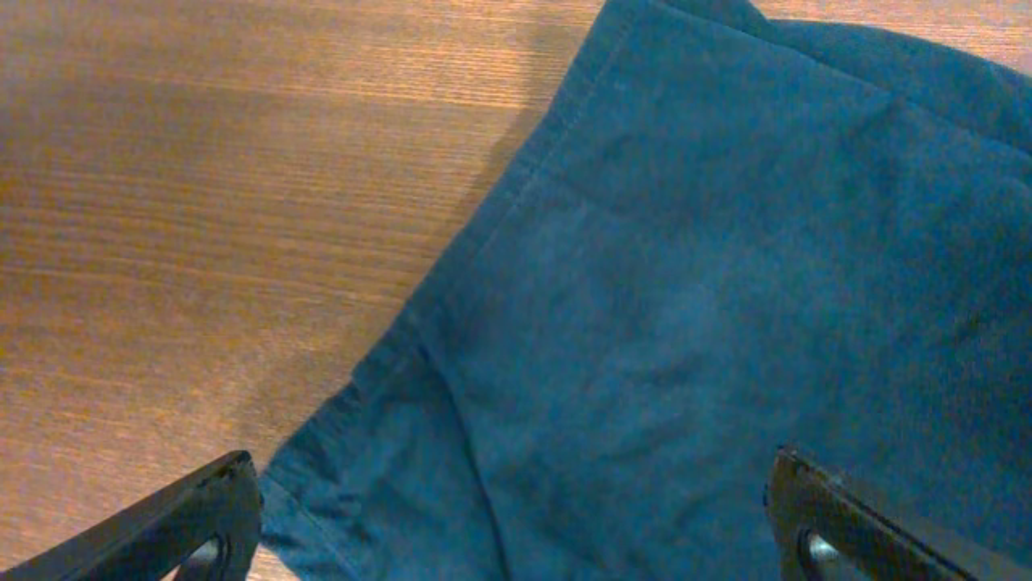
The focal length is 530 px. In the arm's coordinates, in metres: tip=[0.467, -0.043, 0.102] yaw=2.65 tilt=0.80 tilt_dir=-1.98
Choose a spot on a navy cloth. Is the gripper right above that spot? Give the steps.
Navy cloth: at (729, 281)
Spot straight below the gripper: (538, 478)
Gap right in the image ≈ 0.078 m
Gap up in the image ≈ 0.076 m
Image right, in the arm's axes = (cos(yaw), sin(yaw)) = (cos(2.65), sin(2.65)) = (-0.882, 0.472)
Image up, in the arm's axes = (-sin(yaw), cos(yaw)) = (-0.472, -0.882)
Move = gap right × image right + gap up × image up = 0.078 × (-0.882, 0.472) + 0.076 × (-0.472, -0.882) = (-0.105, -0.030) m
Target = tip + move = (0.467, -0.043) + (-0.105, -0.030) = (0.362, -0.073) m
Length of the move = √((-0.105)² + (-0.030)²) = 0.109 m
Lined up (within 0.02 m)? 0.109 ≥ 0.02, so no
